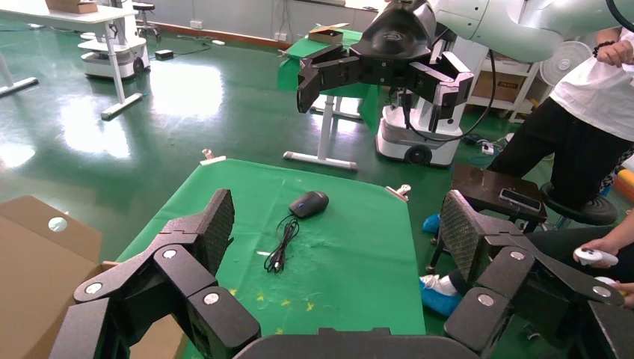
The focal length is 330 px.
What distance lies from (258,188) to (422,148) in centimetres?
168.9

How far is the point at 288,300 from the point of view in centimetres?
57.7

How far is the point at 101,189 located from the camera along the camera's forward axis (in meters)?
1.77

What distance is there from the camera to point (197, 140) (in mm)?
2288

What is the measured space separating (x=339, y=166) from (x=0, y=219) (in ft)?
6.07

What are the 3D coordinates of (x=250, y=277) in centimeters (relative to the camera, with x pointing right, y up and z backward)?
(-12.5, -17.7, -60.9)

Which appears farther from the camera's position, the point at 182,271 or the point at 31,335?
the point at 31,335

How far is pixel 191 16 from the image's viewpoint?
14.129ft

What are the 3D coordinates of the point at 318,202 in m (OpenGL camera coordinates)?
(0.003, -0.045, -0.773)

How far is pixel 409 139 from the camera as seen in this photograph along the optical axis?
2235 mm

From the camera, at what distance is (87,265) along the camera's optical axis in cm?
51.4

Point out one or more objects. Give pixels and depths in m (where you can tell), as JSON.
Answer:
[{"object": "black mouse", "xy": [309, 203], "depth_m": 0.764}, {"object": "person", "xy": [582, 126]}]

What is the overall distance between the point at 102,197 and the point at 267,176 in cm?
131.8

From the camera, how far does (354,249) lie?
697mm

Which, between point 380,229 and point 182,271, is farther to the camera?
point 380,229

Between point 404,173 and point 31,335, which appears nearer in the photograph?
point 31,335

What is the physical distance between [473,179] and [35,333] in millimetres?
1445

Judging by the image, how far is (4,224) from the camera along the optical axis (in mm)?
457
